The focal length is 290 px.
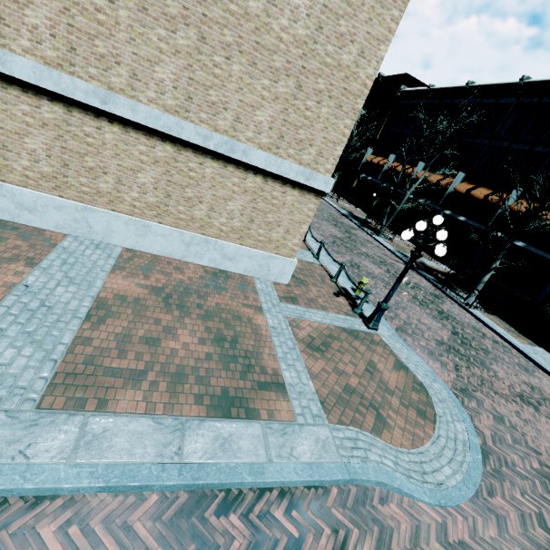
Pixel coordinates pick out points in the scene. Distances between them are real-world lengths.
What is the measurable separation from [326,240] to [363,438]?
512 inches

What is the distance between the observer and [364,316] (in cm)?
957

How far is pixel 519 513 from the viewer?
17.0 ft

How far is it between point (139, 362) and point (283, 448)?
106 inches

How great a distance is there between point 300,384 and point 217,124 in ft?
20.3

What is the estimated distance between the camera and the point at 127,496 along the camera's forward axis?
10.8ft

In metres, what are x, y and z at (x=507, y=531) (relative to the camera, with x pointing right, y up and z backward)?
(3.81, -4.19, -4.79)

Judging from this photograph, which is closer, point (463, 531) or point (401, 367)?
point (463, 531)

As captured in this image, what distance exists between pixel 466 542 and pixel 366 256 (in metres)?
14.0

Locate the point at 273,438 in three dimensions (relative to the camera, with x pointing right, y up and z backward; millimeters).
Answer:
(-20, -2539, -4479)

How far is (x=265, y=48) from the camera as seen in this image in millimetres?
6430

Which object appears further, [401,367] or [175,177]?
[401,367]

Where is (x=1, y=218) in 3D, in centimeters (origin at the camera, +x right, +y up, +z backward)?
(-654, 135, -684)

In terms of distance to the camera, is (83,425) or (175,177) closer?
(83,425)

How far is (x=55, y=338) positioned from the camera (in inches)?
180

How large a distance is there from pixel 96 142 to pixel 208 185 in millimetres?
2631

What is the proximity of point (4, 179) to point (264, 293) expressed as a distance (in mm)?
6746

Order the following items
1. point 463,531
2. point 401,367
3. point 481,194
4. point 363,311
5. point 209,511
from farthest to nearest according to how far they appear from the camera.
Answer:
point 481,194 → point 363,311 → point 401,367 → point 463,531 → point 209,511

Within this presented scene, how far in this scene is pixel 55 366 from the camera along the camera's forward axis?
4171 mm

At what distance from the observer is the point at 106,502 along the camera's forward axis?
3.19 metres

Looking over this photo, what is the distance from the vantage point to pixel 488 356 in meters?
10.9

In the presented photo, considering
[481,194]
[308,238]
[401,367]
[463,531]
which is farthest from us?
[481,194]

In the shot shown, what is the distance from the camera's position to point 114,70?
605 centimetres
